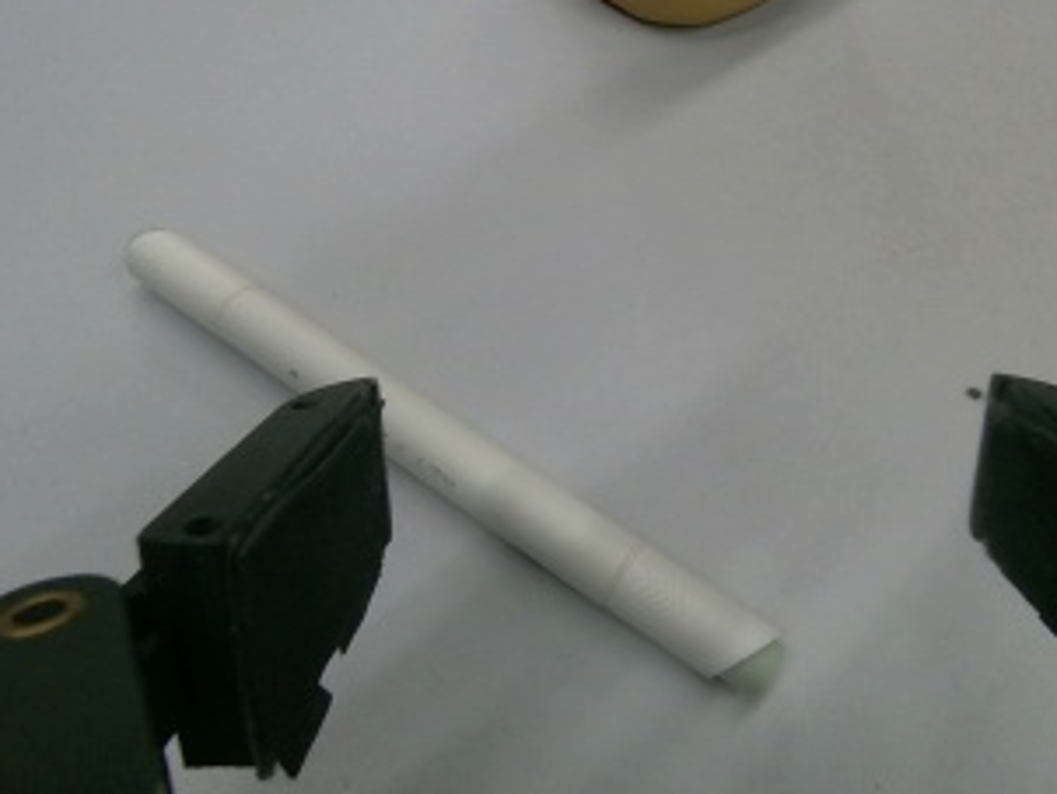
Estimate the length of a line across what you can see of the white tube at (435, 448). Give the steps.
Real size ≈ 14.5 cm
Endpoints: (130, 246), (771, 672)
Size in the image = sqrt((771 - 130)^2 + (672 - 246)^2) = 770 px
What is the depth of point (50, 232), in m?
0.164
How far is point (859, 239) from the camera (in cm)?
18.2
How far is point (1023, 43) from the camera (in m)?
0.229
